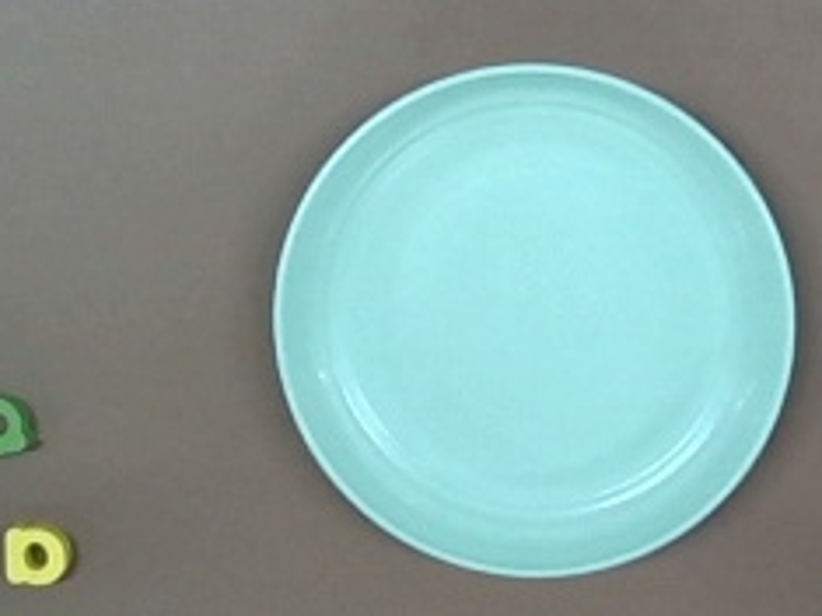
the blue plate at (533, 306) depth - 0.534 m
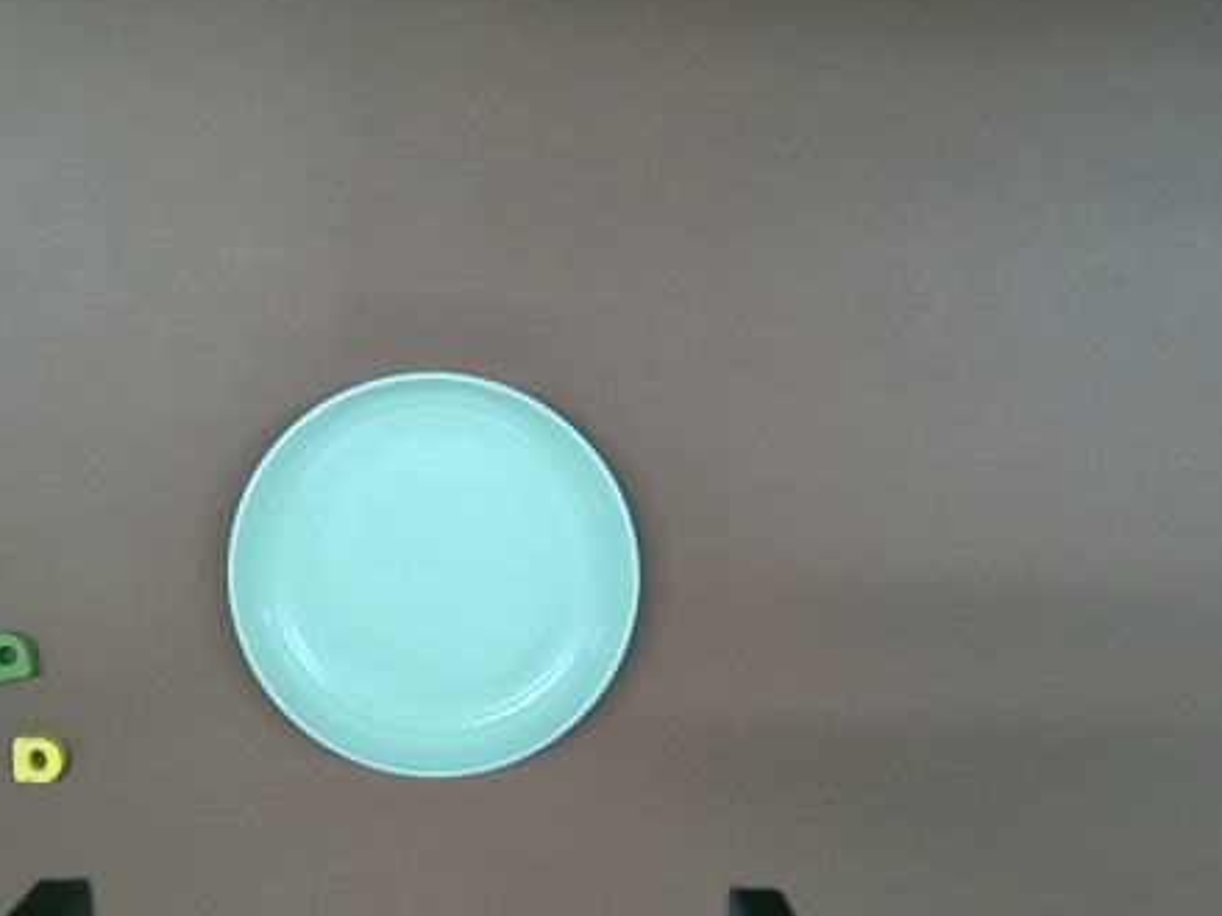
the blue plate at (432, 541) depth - 0.537 m
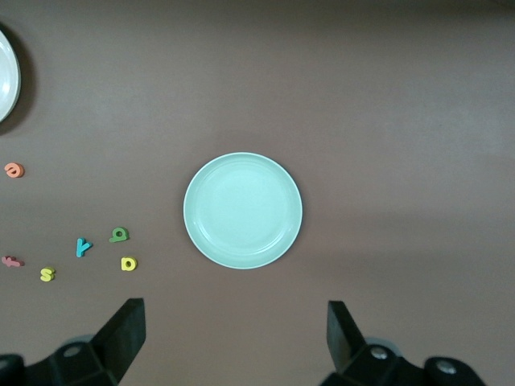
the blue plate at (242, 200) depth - 0.536 m
